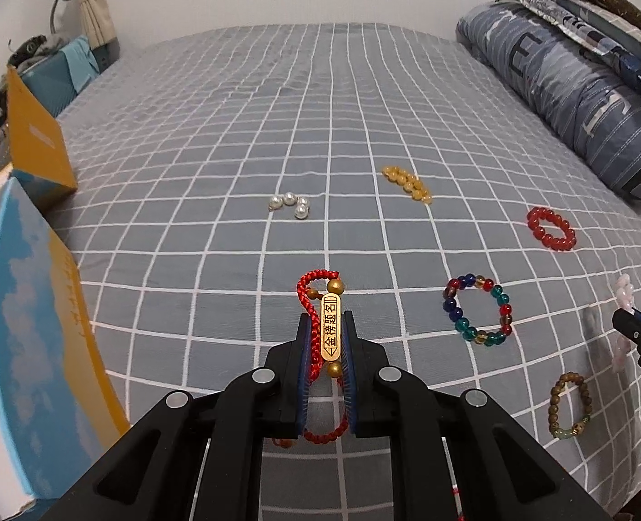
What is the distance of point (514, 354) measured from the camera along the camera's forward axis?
0.552 feet

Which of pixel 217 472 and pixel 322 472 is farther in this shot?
pixel 322 472

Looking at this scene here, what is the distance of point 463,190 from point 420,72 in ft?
1.709

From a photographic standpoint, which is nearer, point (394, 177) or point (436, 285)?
point (436, 285)

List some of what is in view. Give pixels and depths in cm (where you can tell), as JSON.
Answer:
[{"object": "multicoloured bead bracelet", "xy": [479, 310]}, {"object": "red cord bracelet", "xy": [310, 289]}, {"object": "checked bed", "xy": [190, 139], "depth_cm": 34.4}]

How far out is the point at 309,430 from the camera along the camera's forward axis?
144mm

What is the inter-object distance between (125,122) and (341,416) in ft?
2.030

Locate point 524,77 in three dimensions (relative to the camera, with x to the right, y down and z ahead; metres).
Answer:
(0.560, -0.502, 0.488)

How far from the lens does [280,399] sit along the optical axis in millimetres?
73

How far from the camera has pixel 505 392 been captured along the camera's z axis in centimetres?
15.2

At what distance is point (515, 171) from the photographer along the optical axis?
321 mm

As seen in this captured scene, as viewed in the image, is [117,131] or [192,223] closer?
[192,223]

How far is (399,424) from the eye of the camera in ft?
0.195

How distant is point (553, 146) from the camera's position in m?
0.414

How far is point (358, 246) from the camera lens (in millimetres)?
225

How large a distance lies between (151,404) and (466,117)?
0.615 metres

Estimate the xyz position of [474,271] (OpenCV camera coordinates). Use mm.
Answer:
(132, 10, 213)

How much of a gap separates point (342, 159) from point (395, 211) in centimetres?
10.0
